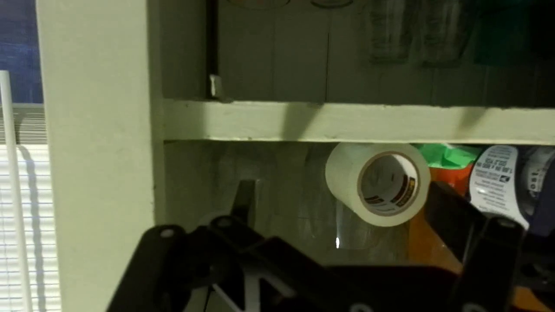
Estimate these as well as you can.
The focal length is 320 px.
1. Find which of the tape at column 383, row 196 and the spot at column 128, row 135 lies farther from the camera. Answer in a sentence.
From the camera's viewpoint, the farther of the tape at column 383, row 196 and the spot at column 128, row 135 is the tape at column 383, row 196.
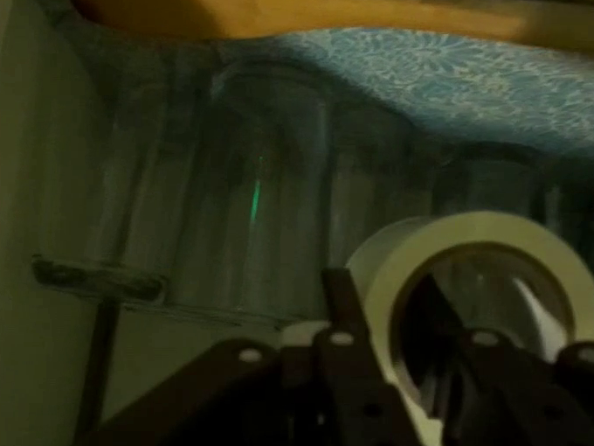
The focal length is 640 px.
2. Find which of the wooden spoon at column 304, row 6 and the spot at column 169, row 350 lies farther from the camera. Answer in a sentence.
From the camera's viewpoint, the farther of the wooden spoon at column 304, row 6 and the spot at column 169, row 350 is the spot at column 169, row 350.
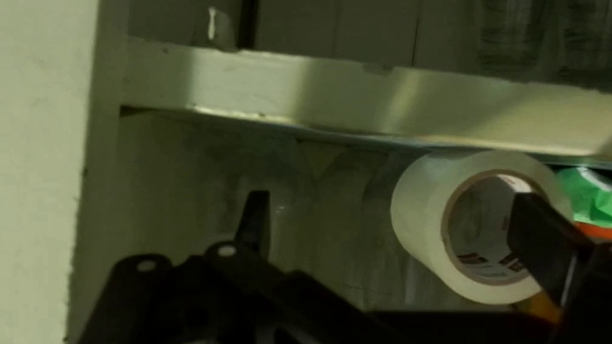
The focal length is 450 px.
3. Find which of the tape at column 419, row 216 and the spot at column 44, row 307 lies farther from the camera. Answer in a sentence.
From the camera's viewpoint, the farther of the tape at column 419, row 216 and the spot at column 44, row 307 is the tape at column 419, row 216.
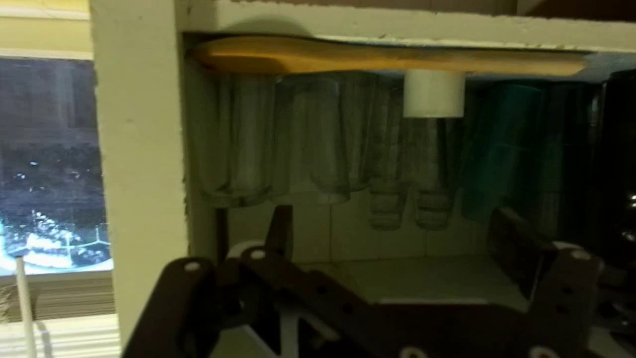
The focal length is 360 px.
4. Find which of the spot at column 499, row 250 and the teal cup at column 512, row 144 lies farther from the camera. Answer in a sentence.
From the camera's viewpoint, the farther of the spot at column 499, row 250 and the teal cup at column 512, row 144 is the teal cup at column 512, row 144.
